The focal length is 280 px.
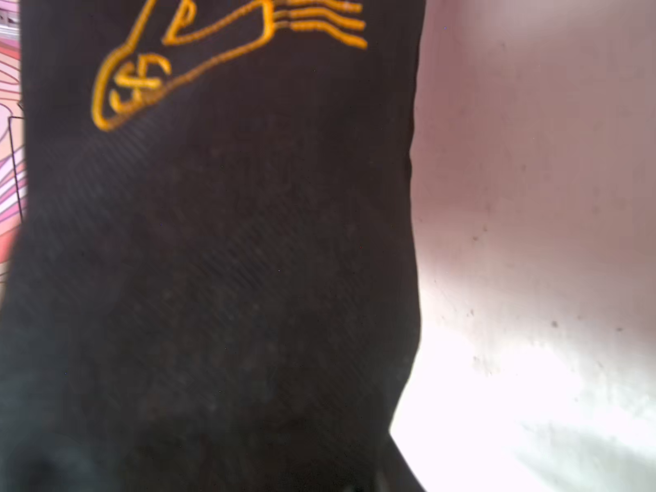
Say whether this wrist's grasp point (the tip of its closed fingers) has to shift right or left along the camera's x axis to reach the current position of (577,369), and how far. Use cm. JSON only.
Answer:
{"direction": "right", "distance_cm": 10.6}

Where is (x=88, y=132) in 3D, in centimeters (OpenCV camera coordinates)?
(-5.7, -2.5, 6.1)

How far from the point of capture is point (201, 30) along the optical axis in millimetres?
71

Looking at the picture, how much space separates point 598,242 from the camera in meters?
0.109

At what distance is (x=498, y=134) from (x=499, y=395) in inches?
4.65

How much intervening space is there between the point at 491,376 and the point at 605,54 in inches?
5.17

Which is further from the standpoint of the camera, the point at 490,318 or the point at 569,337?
the point at 490,318

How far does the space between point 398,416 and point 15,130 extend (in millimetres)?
905

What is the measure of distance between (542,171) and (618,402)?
0.274ft

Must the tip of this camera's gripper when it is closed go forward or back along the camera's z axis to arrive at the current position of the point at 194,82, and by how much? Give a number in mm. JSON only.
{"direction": "back", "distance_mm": 29}

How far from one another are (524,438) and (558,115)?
13.3cm

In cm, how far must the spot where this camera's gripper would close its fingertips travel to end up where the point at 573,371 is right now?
10.8

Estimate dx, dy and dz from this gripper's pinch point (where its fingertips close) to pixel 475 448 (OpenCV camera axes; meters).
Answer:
(0.088, 0.053, 0.065)

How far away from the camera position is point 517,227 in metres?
0.131

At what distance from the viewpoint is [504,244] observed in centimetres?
13.6

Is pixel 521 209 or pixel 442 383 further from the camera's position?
pixel 442 383

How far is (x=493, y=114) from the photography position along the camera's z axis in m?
0.134

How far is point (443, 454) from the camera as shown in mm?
178

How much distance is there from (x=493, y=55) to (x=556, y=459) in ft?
0.550

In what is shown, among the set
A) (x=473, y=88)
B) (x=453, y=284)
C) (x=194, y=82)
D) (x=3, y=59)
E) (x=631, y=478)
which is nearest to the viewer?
(x=194, y=82)

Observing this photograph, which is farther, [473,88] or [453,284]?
[453,284]

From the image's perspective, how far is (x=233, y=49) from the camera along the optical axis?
2.78 inches

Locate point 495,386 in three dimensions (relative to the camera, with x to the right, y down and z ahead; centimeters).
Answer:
(8.3, 6.6, 14.7)

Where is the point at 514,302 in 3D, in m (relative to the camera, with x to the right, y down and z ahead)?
(0.085, 0.024, 0.135)

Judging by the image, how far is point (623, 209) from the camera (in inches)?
4.05

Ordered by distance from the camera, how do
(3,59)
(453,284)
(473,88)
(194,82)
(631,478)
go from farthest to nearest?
(3,59) > (453,284) > (473,88) > (631,478) > (194,82)

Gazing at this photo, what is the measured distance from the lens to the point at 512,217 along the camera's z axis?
0.433ft
